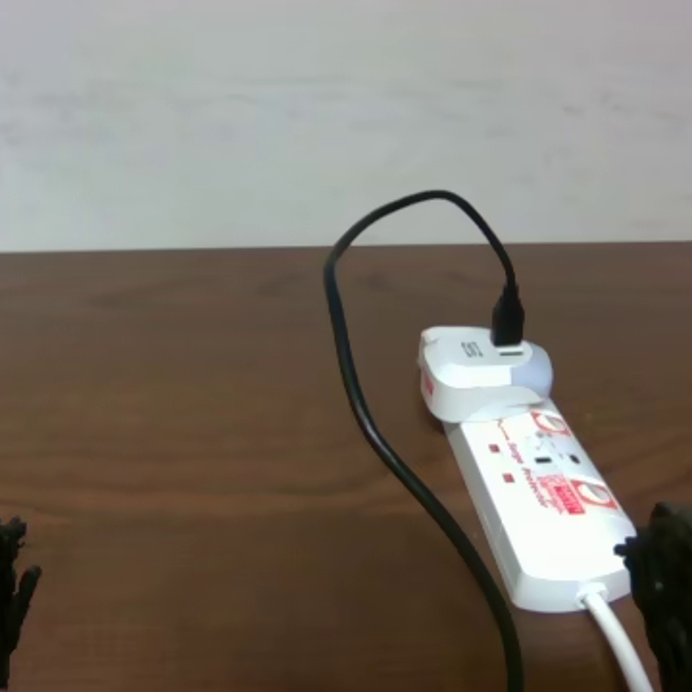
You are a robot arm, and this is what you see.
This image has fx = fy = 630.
how long the white adapter located at <554, 519> is? Tell me briefly.
Maybe 5.9 inches.
Tell me how far into the scene the white adapter located at <554, 519> sits, measured from the camera. Answer in a sentence.
I'd estimate 11.3 inches.
